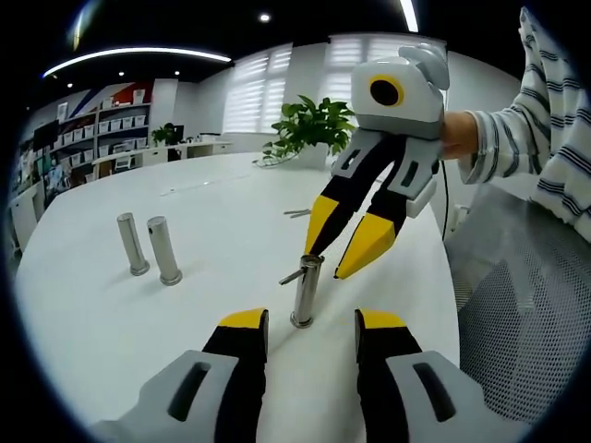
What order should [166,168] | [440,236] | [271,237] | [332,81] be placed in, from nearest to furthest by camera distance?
[271,237], [440,236], [166,168], [332,81]

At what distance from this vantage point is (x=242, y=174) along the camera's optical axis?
59.8 cm

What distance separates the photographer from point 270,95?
9.322 feet

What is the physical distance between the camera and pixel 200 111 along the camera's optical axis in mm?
3884

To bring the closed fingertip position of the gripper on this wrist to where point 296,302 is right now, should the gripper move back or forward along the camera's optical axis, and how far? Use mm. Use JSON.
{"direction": "forward", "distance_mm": 20}

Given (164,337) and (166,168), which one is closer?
(164,337)

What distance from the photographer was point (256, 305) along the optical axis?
156 mm

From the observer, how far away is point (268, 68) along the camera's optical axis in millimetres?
2687

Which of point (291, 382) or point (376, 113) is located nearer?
point (291, 382)

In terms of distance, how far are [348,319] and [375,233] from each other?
86mm

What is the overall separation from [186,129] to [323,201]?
5810mm

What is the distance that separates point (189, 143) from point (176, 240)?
10.972ft

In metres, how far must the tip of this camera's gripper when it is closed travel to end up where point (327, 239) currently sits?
0.055

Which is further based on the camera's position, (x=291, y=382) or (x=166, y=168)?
(x=166, y=168)

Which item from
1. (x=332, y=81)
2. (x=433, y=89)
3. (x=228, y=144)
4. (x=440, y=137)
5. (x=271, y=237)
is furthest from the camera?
(x=228, y=144)

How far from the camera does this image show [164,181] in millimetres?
460

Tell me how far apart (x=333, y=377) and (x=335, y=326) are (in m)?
0.049

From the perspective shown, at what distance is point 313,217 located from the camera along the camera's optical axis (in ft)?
0.475

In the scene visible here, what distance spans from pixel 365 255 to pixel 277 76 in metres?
3.695

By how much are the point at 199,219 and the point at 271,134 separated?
3.207m

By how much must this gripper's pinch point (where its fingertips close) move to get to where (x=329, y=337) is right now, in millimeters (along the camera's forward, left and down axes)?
(21, -12, 30)

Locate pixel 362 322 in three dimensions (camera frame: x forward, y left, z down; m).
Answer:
(0.088, -0.027, 0.050)

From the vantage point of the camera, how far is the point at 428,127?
0.363ft

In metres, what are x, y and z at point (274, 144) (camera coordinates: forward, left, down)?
(0.807, 0.152, -0.360)

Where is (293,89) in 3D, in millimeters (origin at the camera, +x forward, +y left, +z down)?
(2590, 255, -2176)

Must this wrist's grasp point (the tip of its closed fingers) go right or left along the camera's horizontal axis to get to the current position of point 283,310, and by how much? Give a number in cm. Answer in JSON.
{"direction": "left", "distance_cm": 2.6}

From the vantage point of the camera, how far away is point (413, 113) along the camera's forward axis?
108mm
